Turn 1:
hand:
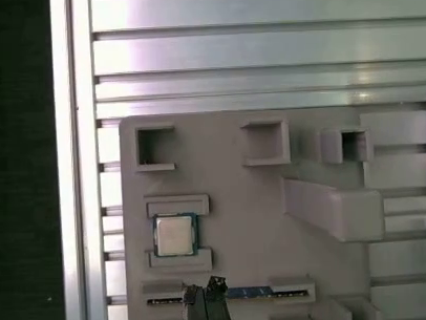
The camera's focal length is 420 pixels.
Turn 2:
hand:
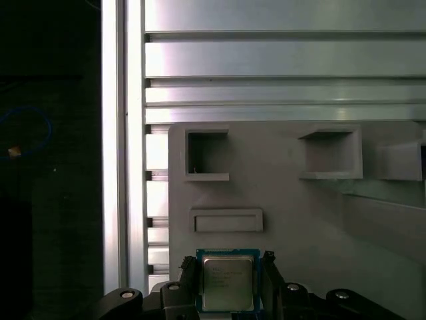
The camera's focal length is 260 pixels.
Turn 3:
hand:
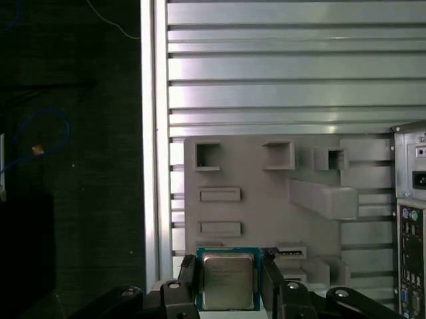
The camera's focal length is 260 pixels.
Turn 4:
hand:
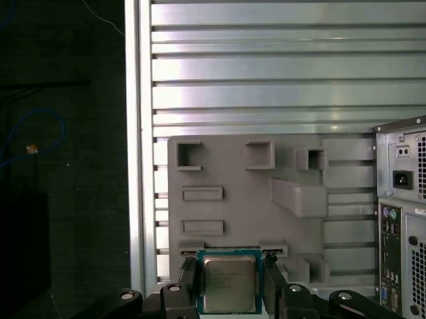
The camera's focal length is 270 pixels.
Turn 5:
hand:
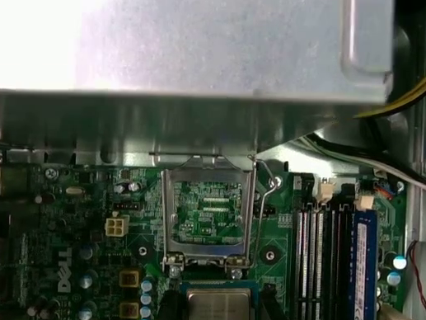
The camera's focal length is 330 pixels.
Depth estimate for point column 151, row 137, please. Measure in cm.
Approx. 12 cm.

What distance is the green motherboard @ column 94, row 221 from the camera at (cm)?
Approx. 19 cm.

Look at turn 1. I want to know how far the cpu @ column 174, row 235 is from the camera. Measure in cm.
Approx. 36 cm.

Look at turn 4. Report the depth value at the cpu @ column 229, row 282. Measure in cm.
Approx. 15 cm.

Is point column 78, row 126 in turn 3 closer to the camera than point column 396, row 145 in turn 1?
No.

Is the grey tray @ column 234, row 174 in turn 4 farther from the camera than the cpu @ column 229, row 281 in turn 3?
Yes.

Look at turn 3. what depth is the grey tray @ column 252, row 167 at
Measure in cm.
Approx. 37 cm.

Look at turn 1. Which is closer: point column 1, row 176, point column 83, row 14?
Point column 83, row 14.

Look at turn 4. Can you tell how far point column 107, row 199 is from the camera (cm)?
Approx. 122 cm.

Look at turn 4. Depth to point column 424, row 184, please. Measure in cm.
Approx. 31 cm.

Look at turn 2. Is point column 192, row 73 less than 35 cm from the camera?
Yes.

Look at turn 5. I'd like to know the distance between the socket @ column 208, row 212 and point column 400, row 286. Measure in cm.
Approx. 12 cm.

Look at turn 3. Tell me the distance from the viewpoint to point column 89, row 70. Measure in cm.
Approx. 121 cm.

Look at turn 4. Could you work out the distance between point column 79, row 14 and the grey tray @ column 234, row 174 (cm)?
Approx. 127 cm.

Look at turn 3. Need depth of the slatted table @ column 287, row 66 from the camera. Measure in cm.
Approx. 37 cm.

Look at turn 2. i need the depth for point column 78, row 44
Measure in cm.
Approx. 109 cm.

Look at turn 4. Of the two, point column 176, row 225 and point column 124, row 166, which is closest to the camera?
Point column 176, row 225.

